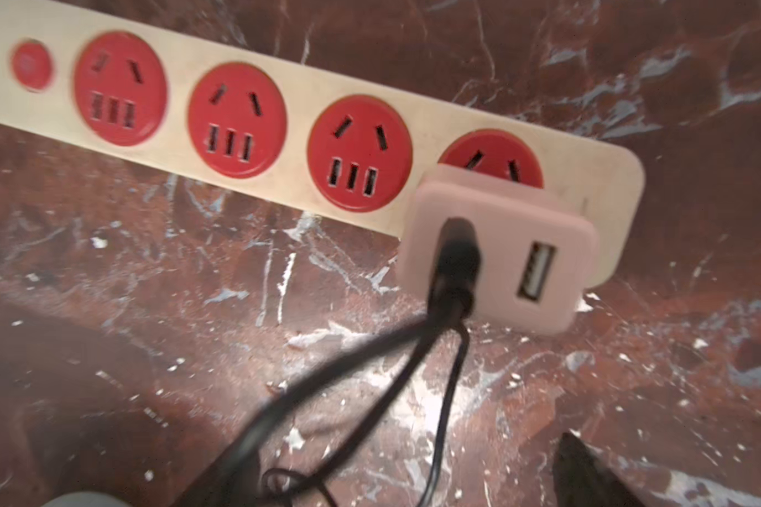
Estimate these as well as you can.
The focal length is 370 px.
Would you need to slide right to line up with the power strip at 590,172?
yep
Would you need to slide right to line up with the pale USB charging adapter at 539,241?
yep
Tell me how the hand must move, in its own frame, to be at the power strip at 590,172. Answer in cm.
right 6.0 cm, then up 5.1 cm, then forward 5.5 cm
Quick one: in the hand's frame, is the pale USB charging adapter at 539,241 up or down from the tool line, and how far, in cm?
up 5.2 cm
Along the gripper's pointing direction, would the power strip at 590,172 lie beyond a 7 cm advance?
nope
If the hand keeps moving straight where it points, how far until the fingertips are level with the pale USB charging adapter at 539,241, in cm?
0.7 cm
